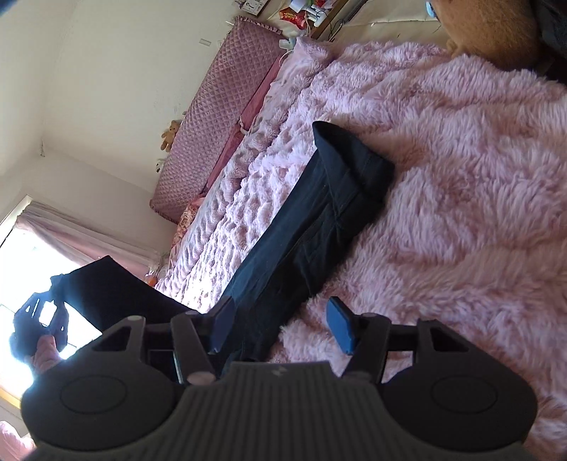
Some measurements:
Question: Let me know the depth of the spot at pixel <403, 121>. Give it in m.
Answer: 0.209 m.

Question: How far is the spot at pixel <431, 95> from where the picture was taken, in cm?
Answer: 18.8 cm.

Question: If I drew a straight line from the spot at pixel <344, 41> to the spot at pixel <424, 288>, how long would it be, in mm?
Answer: 979 mm.

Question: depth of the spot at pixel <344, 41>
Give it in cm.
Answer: 75.3 cm.

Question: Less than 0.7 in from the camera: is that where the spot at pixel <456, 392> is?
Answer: No.

